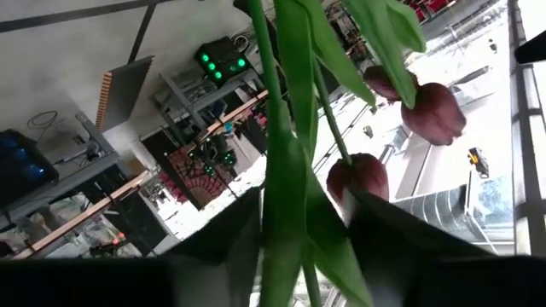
Operator: From the camera, how far is the point at (72,126)? Report lengths in meters.
Robot: roughly 2.56 metres
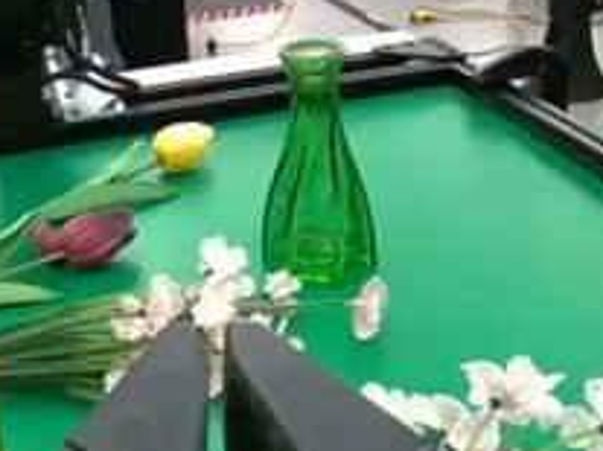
Operator: From the camera, how far is the point at (94,379)? Report lengths in meters.
Robot: roughly 0.44 metres
